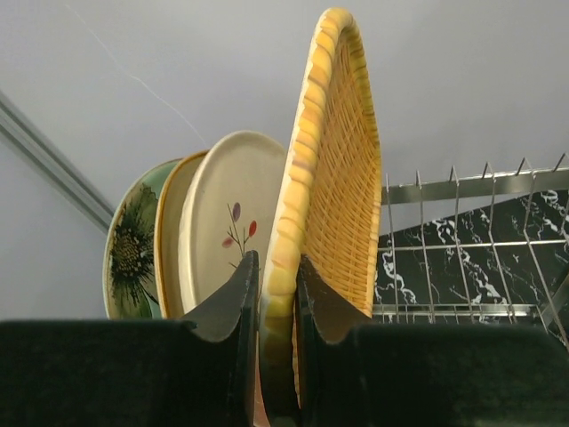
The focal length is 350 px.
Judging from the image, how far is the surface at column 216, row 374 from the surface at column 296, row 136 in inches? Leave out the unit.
3.5

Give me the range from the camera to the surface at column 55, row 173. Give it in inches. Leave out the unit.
19.5

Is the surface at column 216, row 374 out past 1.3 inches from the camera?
Yes

